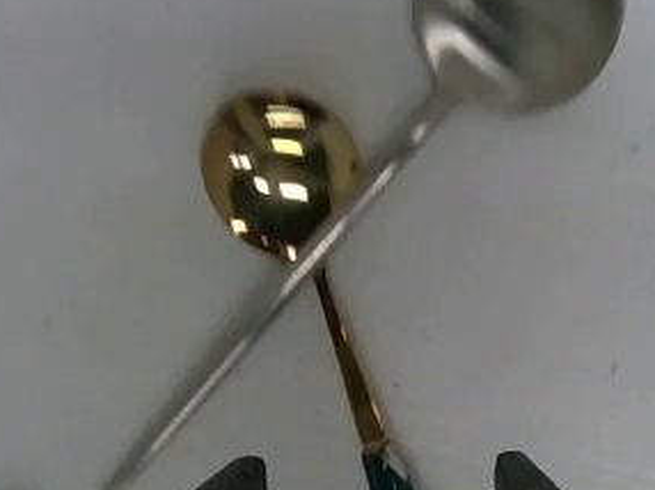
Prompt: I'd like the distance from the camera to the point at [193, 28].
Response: From the viewpoint of this photo, the point at [193, 28] is 241 millimeters away.

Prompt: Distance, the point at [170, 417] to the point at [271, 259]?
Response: Straight-line distance, the point at [170, 417] to the point at [271, 259]: 59 millimeters.

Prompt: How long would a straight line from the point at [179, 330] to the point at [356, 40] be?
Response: The direct distance between the point at [179, 330] and the point at [356, 40] works out to 94 millimeters.

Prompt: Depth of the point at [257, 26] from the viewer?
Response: The camera is separated from the point at [257, 26] by 238 millimeters.

